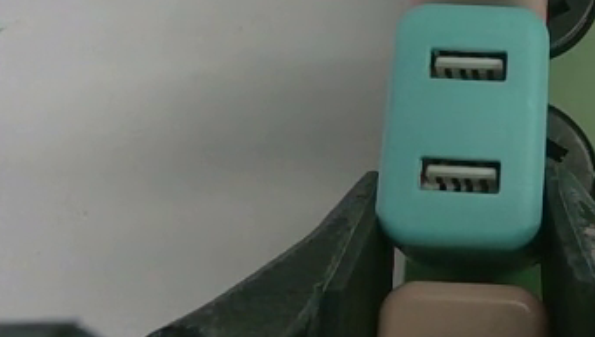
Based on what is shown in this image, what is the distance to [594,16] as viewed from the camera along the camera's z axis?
16.1 centimetres

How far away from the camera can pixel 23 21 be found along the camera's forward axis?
255 millimetres

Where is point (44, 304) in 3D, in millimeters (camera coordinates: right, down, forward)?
(-64, 35, 225)

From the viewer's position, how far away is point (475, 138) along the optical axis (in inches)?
4.45

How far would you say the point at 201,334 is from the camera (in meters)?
0.080

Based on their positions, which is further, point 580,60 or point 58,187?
point 58,187

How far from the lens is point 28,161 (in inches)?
9.42

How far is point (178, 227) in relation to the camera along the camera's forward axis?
0.218 meters

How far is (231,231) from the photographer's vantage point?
21.3cm

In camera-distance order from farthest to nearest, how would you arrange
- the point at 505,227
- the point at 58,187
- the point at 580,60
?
1. the point at 58,187
2. the point at 580,60
3. the point at 505,227

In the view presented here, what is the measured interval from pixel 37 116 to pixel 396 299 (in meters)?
0.161

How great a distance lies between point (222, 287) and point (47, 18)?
0.105 meters

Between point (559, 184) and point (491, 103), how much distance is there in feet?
0.067

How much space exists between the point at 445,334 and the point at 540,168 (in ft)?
0.092

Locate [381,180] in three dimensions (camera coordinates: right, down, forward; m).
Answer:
(0.013, 0.002, 0.116)

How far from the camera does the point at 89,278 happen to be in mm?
223

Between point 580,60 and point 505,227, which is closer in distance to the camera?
point 505,227

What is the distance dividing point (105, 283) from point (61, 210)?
0.026 m

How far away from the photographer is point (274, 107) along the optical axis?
0.720ft

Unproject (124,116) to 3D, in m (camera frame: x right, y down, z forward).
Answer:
(-0.048, -0.016, 0.233)

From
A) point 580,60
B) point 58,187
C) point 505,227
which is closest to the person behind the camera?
point 505,227

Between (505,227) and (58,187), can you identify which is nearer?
(505,227)

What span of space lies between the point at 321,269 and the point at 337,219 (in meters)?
0.019
